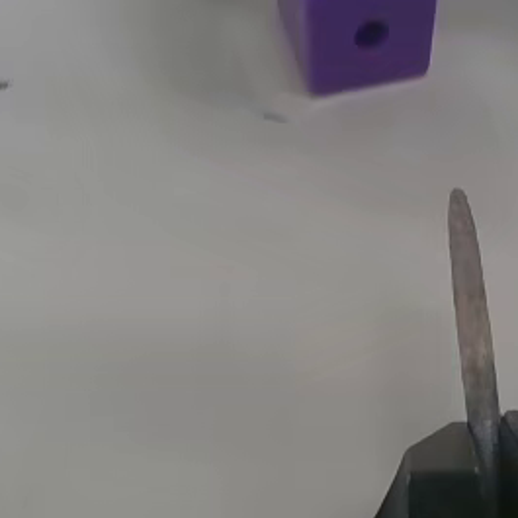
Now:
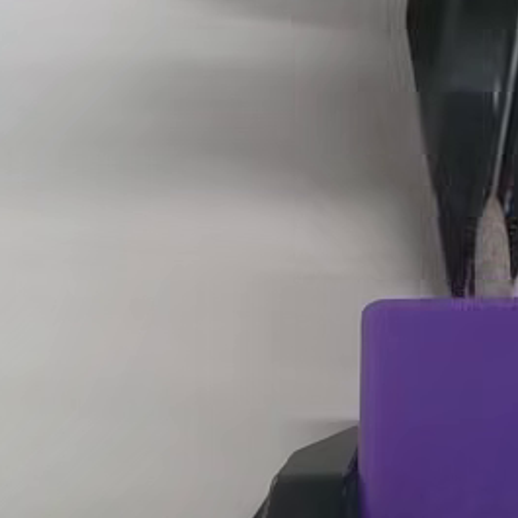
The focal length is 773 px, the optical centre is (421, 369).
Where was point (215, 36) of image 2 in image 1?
out of view
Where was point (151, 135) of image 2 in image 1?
out of view
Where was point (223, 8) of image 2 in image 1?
out of view
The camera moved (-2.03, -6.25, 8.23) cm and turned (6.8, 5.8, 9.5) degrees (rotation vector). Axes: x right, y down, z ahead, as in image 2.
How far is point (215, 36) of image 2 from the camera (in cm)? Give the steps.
Same point in image 1: out of view, so can't triangulate
Depth by eye ≈ 15.0 cm
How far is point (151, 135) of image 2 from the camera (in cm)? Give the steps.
Same point in image 1: out of view, so can't triangulate
Depth by eye ≈ 13.4 cm
